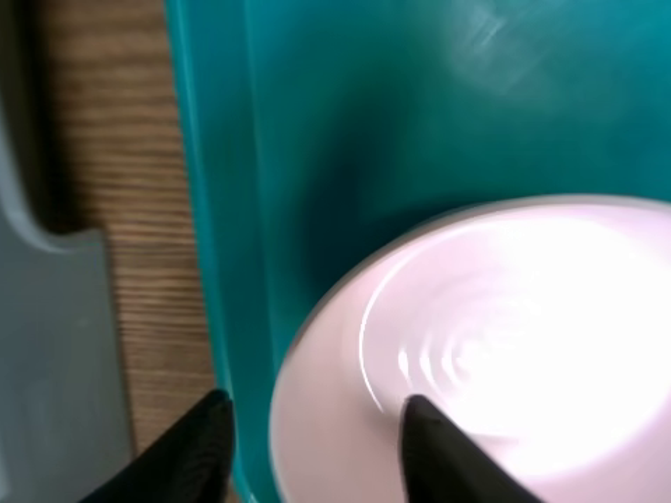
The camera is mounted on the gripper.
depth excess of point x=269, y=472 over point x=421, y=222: 3.1 cm
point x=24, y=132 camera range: 12.5 cm
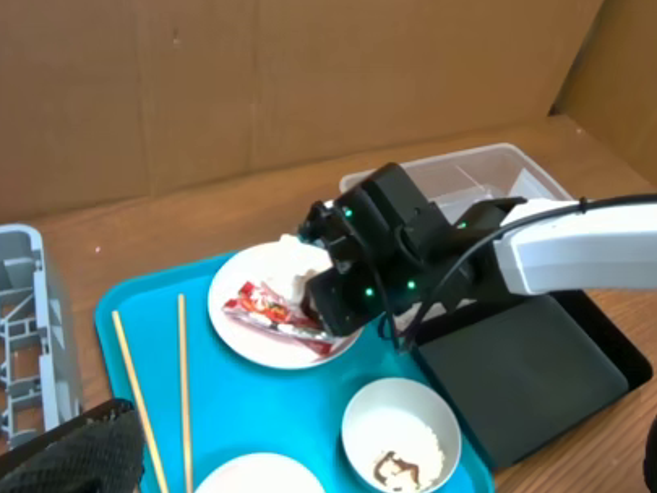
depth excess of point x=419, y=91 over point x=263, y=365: 25.7 cm
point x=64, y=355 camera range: 52.4 cm
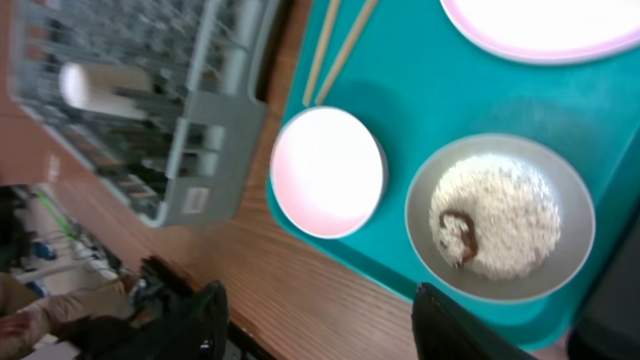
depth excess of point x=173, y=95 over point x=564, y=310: 21.0 cm
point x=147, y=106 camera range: 44.1 cm
